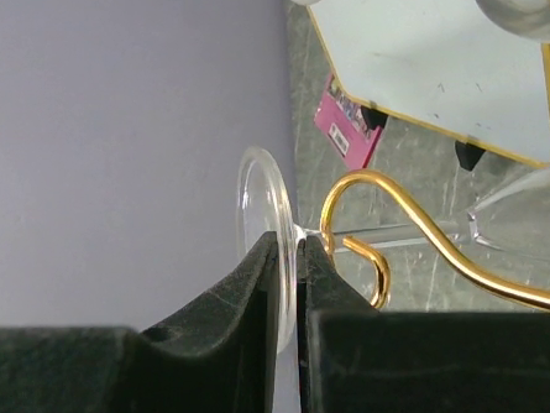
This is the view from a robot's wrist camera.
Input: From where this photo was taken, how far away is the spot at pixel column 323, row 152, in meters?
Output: Roughly 0.725 meters from the viewpoint.
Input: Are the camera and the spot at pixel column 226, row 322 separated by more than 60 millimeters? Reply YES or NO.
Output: YES
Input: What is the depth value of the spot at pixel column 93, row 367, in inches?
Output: Somewhere near 1.3 inches.
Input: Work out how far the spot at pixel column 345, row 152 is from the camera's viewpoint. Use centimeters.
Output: It's roughly 65.6 centimeters from the lens.
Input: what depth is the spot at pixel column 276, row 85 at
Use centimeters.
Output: Its depth is about 83.5 centimeters.
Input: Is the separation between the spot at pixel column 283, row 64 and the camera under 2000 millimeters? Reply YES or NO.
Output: YES
